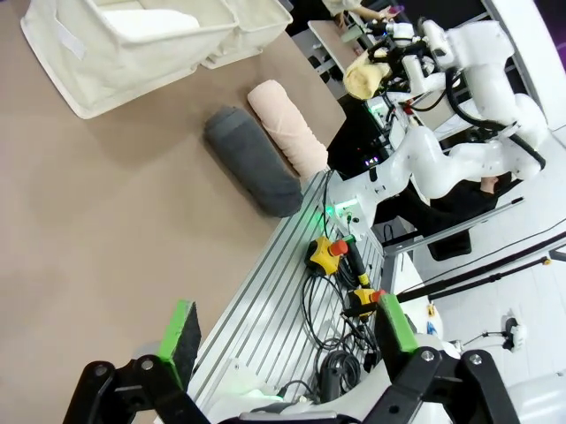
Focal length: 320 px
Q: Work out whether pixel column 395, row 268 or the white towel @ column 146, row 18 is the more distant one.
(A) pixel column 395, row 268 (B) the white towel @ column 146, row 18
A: (A)
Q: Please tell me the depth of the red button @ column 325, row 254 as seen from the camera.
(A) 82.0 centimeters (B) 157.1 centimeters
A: (A)
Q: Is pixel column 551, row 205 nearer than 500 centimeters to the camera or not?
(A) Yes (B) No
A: (A)
